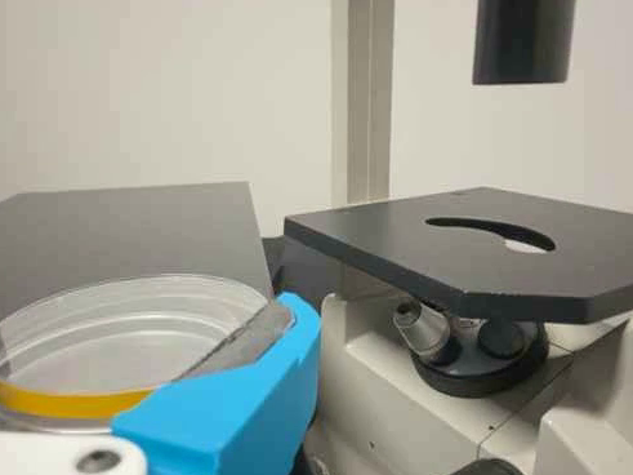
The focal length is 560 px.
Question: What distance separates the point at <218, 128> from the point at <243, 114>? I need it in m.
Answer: Approximately 0.05 metres.

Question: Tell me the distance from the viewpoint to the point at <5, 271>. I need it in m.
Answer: Approximately 0.35 metres.

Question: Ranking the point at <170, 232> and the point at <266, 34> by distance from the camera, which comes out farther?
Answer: The point at <266, 34>.

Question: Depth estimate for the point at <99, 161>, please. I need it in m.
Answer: Approximately 1.01 metres.

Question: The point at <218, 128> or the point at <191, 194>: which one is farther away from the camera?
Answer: The point at <218, 128>.

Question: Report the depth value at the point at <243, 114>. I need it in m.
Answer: Approximately 1.01 metres.

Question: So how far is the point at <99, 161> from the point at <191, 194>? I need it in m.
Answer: Approximately 0.55 metres.

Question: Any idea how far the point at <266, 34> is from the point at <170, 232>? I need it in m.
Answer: Approximately 0.66 metres.

